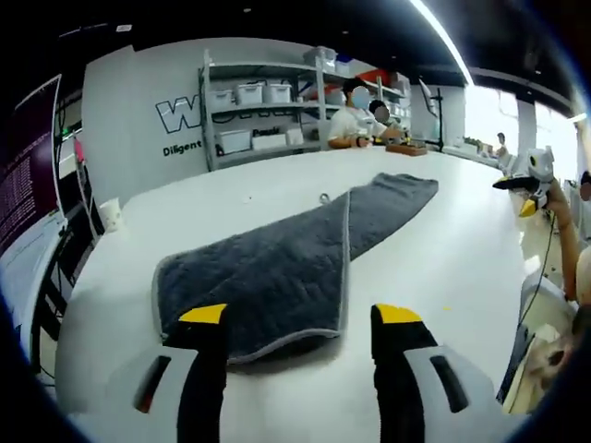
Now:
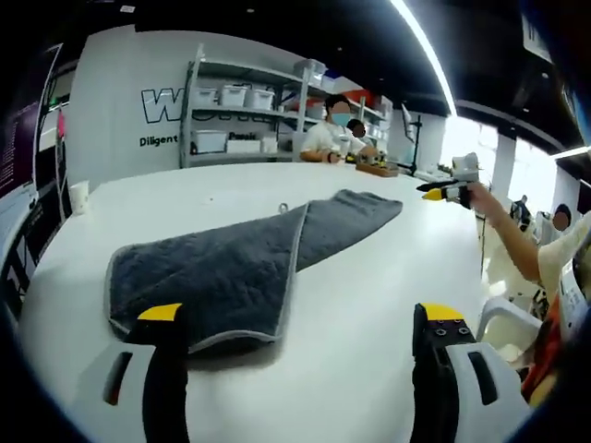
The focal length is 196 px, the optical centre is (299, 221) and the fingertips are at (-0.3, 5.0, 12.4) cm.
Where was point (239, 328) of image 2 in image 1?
[304, 327]
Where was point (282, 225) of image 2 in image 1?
[329, 217]
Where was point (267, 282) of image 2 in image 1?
[323, 277]
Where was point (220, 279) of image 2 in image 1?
[276, 278]
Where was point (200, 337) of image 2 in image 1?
[263, 341]
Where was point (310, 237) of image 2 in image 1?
[357, 226]
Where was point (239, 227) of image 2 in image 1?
[286, 223]
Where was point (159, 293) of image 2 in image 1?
[213, 301]
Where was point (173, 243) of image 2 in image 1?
[219, 247]
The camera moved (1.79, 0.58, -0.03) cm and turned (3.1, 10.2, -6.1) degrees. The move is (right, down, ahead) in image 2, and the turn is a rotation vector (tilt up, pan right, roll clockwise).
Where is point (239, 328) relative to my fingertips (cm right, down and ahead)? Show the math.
Match in image 1: (304, 327)
Lens distortion: too large to triangulate
Depth by eye ~ 15.5 cm
Right of the camera ~ -5.5 cm
Down from the camera ~ 9.8 cm
Offset = (right, down, depth) - fingertips = (-5.5, 9.8, 15.5) - (-0.3, 5.0, 12.4) = (-5.2, 4.8, 3.1) cm
Between the fingers? no
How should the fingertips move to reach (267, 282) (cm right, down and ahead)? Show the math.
Match in image 1: (323, 277)
Lens distortion: too large to triangulate
Depth by eye ~ 21.5 cm
Right of the camera ~ -3.7 cm
Down from the camera ~ 7.0 cm
Offset = (right, down, depth) - fingertips = (-3.7, 7.0, 21.5) - (-0.3, 5.0, 12.4) = (-3.4, 2.0, 9.1) cm
Between the fingers? no
